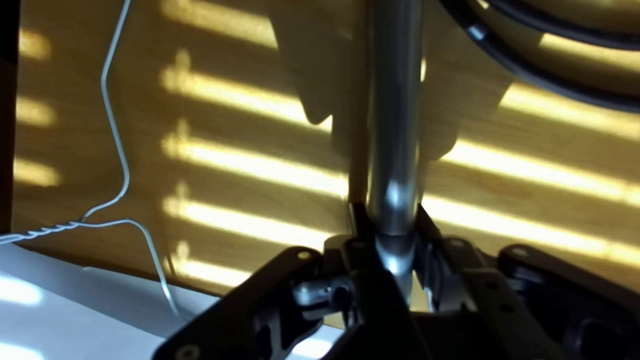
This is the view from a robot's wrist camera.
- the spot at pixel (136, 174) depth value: 17.4 cm
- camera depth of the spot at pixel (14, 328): 16.9 cm
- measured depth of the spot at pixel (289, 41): 16.2 cm
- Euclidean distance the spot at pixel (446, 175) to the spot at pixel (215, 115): 10.9 cm
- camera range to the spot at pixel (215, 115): 16.9 cm
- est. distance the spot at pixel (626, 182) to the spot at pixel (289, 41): 16.7 cm
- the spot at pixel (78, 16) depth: 16.0 cm
